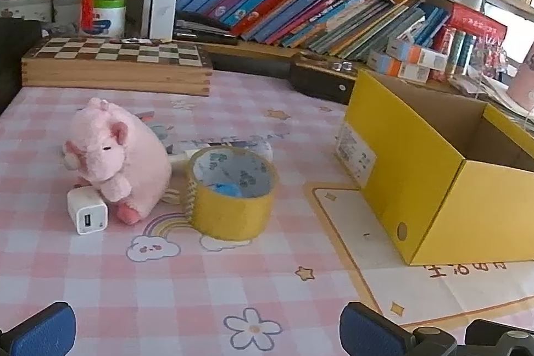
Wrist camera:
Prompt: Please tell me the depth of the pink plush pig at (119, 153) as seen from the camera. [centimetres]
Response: 30.6 cm

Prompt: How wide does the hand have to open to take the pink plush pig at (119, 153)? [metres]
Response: 0.066 m

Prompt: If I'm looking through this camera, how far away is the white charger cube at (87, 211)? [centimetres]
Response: 32.0 cm

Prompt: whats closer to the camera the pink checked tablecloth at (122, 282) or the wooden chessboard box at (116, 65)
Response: The pink checked tablecloth

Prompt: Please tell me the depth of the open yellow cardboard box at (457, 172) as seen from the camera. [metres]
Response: 0.294 m

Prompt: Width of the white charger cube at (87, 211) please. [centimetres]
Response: 3.3 cm

